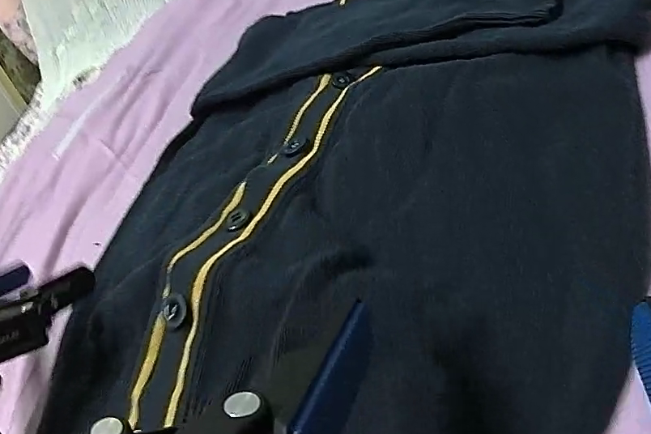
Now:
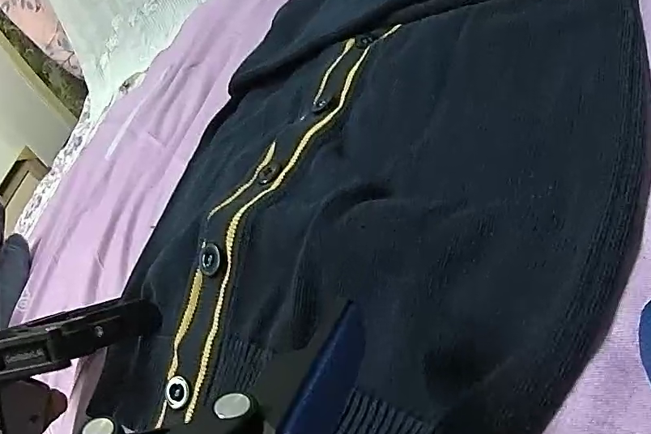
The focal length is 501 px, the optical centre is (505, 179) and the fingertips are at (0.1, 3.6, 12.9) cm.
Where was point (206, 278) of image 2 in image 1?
[168, 330]
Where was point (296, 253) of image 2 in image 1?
[273, 326]
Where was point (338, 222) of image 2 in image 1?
[323, 295]
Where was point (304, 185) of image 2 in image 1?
[276, 240]
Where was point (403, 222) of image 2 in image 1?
[391, 295]
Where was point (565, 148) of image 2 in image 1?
[565, 238]
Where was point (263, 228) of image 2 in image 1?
[234, 287]
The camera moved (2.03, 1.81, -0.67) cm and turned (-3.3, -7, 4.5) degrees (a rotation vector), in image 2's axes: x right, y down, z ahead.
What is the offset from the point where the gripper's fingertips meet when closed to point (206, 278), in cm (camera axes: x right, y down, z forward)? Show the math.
Match in image 1: (168, 330)
Lens distortion: too large to triangulate
Estimated depth ≈ 19.7 cm
Right of the camera ≈ -13.7 cm
Down from the camera ≈ 4.5 cm
Offset = (right, down, depth) - fingertips = (-13.7, 4.5, 19.7) - (0.1, 3.6, 12.9) = (-13.8, 0.9, 6.8) cm
Between the fingers? no
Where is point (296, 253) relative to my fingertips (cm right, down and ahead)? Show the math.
Match in image 1: (273, 326)
Lens distortion: too large to triangulate
Estimated depth ≈ 17.7 cm
Right of the camera ≈ -7.9 cm
Down from the camera ≈ 2.8 cm
Offset = (right, down, depth) - fingertips = (-7.9, 2.8, 17.7) - (0.1, 3.6, 12.9) = (-8.0, -0.8, 4.8) cm
Between the fingers? no
